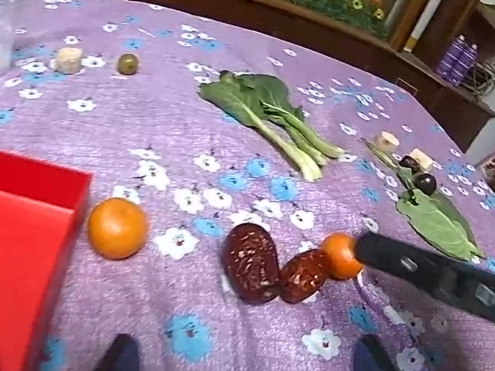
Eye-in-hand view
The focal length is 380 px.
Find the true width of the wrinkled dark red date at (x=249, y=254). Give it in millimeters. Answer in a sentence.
I'd say 32 mm.
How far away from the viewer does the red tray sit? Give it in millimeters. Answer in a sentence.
The red tray sits about 181 mm away.
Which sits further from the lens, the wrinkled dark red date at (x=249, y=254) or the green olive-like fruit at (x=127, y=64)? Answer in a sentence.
That would be the green olive-like fruit.
